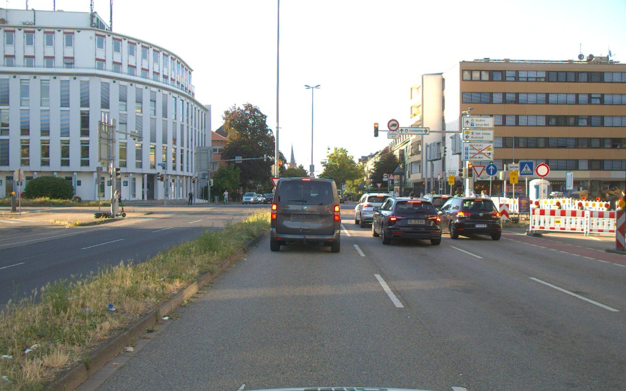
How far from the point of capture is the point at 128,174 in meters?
72.0

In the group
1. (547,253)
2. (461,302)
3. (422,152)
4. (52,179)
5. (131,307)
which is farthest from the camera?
(422,152)

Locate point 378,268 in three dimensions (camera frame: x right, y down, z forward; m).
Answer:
(1.27, 1.53, 11.03)

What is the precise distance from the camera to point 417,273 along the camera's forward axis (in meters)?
10.4

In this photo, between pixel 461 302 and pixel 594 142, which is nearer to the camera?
pixel 461 302

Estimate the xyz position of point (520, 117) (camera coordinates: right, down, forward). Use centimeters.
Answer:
(2702, -954, 7040)

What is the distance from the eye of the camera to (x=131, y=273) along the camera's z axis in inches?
292

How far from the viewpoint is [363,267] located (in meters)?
11.3

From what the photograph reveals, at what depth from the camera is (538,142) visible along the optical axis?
7088cm

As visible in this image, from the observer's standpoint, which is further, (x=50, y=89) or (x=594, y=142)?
(x=594, y=142)

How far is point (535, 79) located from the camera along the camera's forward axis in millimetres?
70726

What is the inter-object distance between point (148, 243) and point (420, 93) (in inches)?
2614

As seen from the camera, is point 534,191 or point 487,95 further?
point 487,95

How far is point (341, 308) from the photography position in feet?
23.6

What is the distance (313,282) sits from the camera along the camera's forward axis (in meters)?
9.08

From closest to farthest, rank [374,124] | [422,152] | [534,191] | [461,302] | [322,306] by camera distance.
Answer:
[322,306] < [461,302] < [374,124] < [534,191] < [422,152]

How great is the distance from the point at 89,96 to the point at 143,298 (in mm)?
67494

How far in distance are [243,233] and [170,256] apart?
6.04m

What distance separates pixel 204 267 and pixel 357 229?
14.1m

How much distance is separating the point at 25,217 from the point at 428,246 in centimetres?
2924

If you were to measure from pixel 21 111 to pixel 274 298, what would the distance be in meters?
70.0

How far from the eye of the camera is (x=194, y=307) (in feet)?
23.1

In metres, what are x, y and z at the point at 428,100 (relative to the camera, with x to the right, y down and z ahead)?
(16.26, -12.92, 77.34)
